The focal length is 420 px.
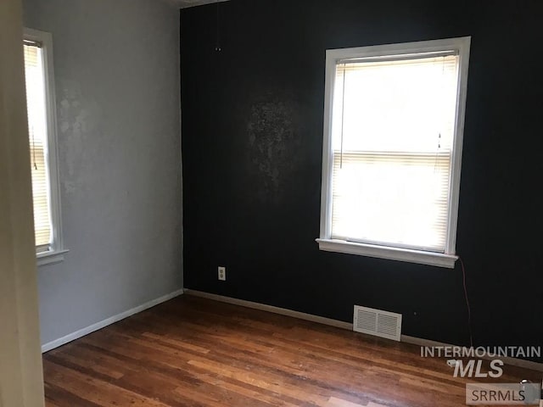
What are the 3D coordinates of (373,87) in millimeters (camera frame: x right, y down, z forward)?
(737, -835, 3047)

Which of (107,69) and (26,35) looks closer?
(26,35)

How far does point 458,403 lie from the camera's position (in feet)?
7.78

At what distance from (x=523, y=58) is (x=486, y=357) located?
6.40ft

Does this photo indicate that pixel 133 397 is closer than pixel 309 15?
Yes

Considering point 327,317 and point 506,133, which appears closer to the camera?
point 506,133

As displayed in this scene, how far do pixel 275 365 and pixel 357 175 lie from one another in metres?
1.47

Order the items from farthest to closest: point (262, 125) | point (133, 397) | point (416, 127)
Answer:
point (262, 125) > point (416, 127) > point (133, 397)

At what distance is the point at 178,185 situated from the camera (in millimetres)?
3957

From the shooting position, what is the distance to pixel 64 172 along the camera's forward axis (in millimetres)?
2928

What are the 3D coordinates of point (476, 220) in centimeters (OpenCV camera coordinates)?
(137, 12, 281)

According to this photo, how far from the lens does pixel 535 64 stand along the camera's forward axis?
8.38 feet

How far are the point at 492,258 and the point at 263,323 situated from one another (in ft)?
5.77

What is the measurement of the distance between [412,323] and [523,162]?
52.7 inches

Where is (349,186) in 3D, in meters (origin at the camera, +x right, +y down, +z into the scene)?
(0.59, -0.13, 3.22)

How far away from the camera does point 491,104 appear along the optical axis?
8.82ft

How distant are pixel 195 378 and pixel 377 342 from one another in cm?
135

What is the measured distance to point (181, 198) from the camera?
400 cm

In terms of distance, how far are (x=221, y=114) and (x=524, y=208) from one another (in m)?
2.42

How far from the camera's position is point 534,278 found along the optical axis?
268 centimetres

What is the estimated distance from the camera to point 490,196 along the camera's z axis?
9.03 feet

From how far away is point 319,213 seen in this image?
132 inches

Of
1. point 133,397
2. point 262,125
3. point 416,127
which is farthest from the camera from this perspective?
point 262,125
